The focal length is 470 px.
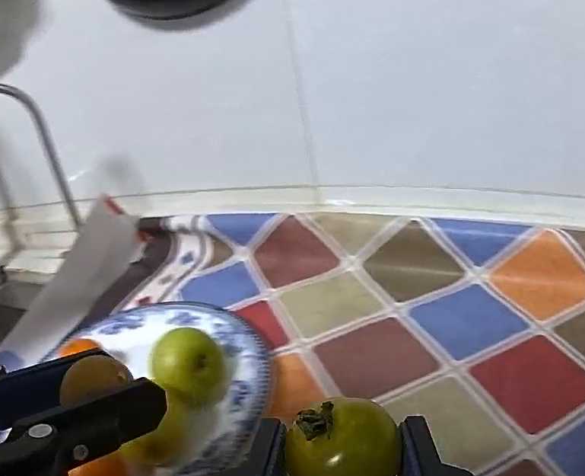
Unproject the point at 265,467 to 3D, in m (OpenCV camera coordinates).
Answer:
(-0.007, 0.050, 0.095)

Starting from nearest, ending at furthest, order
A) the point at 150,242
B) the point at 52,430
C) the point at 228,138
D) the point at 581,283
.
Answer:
1. the point at 52,430
2. the point at 581,283
3. the point at 228,138
4. the point at 150,242

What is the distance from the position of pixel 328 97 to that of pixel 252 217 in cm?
13.2

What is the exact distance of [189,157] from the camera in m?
0.472

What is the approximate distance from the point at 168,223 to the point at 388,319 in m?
0.255

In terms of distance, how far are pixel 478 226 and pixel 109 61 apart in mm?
397

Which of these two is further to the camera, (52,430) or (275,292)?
(275,292)

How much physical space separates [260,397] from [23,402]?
16.3 centimetres

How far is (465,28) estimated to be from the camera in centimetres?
31.3

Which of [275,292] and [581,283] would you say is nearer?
[581,283]

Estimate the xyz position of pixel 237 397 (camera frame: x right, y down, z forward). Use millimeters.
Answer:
(-36, 100, 284)

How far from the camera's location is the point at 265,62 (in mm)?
390

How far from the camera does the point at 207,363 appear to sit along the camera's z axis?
0.939 ft

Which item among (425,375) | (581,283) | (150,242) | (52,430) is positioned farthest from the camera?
(150,242)

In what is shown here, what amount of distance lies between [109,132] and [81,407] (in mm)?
429

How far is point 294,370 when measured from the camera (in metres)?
0.311

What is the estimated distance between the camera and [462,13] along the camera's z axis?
1.009ft

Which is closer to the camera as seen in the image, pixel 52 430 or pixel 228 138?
pixel 52 430

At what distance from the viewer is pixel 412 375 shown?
285mm

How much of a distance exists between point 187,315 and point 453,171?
249 mm

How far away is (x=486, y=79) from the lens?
0.326 metres

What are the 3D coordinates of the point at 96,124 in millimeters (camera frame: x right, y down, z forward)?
(-224, -134, 496)

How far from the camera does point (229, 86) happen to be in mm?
414
